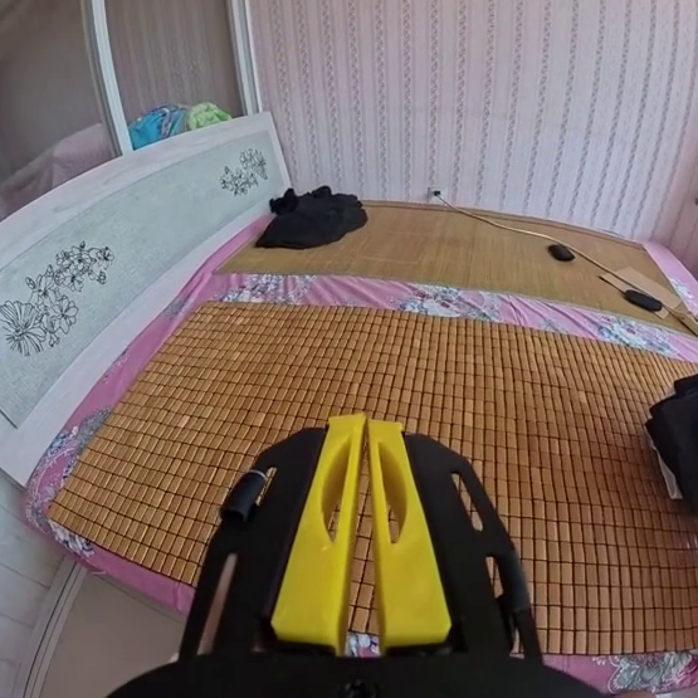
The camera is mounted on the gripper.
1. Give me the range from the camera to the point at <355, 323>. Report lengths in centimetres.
130.0
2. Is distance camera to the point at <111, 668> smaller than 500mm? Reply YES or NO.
NO
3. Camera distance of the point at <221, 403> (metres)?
1.047
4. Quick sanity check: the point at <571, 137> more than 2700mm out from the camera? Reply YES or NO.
NO
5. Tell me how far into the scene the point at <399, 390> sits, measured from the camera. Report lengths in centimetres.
102.1
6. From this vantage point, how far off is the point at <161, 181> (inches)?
56.7
